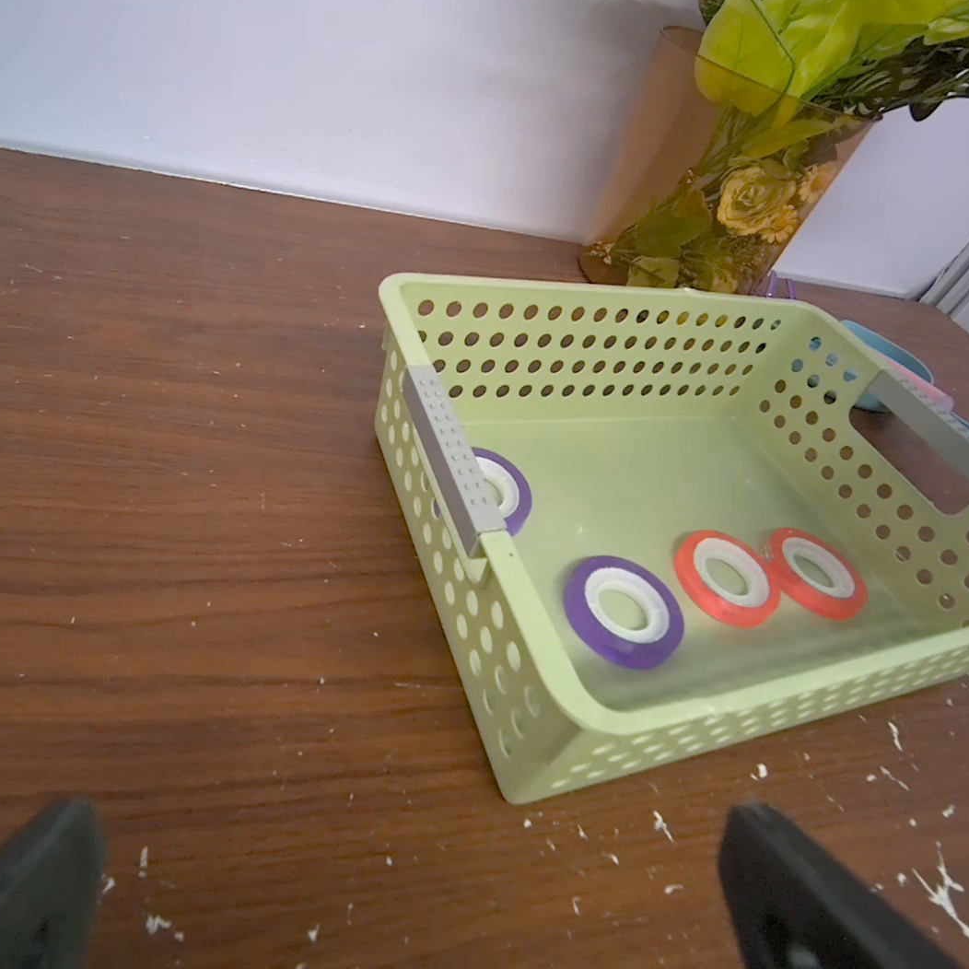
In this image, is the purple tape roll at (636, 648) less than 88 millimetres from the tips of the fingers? No
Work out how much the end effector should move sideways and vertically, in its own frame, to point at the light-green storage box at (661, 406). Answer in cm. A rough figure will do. 16 centimetres to the right / 7 centimetres down
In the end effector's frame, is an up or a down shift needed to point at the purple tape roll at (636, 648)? Down
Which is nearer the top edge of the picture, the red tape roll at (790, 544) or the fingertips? The red tape roll at (790, 544)
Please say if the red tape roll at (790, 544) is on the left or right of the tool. Right
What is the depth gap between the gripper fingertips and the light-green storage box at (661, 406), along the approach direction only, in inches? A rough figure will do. Approx. 13 inches
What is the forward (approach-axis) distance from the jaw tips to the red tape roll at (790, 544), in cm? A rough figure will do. Approx. 23 centimetres
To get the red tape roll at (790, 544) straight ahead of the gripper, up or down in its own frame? Down
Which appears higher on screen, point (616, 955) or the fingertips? The fingertips
